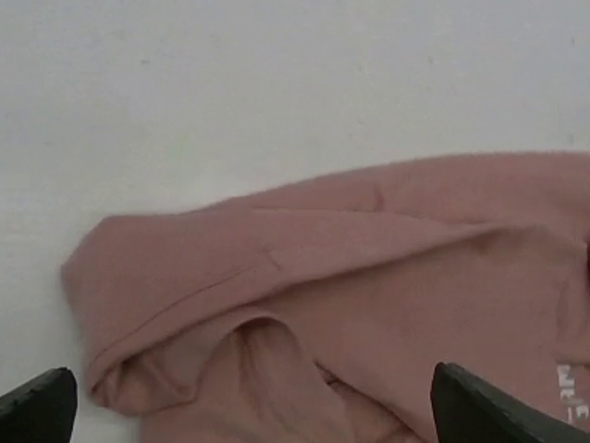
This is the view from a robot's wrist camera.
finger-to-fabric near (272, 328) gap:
16 centimeters
